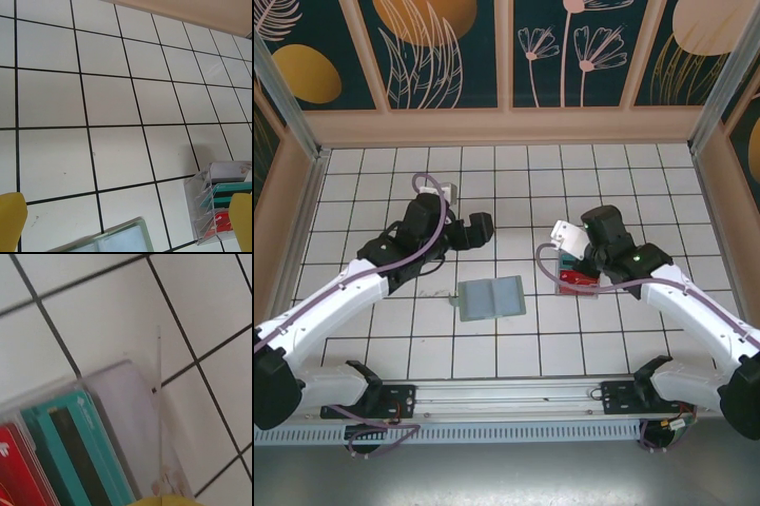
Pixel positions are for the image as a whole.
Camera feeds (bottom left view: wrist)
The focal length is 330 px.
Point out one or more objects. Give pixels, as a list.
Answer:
- small clear plastic box [130,398]

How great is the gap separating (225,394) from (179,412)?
55 millimetres

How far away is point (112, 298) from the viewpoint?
0.259m

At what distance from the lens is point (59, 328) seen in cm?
23.9

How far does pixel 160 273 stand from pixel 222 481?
0.191 meters

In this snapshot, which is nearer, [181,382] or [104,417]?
[104,417]

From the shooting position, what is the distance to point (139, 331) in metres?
0.267

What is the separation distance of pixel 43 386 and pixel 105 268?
0.102m

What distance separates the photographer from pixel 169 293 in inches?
11.14

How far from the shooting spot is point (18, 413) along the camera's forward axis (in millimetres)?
175

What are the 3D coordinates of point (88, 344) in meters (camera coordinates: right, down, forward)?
(-0.027, -0.026, 0.248)

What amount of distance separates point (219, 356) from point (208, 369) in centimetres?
1.8

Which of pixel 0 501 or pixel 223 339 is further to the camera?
pixel 223 339

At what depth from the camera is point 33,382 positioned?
228 millimetres

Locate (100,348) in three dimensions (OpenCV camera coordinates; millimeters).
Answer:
(-19, -23, 251)

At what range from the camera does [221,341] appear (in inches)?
11.99

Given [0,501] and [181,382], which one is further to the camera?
[181,382]

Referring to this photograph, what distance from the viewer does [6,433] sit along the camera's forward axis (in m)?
0.174
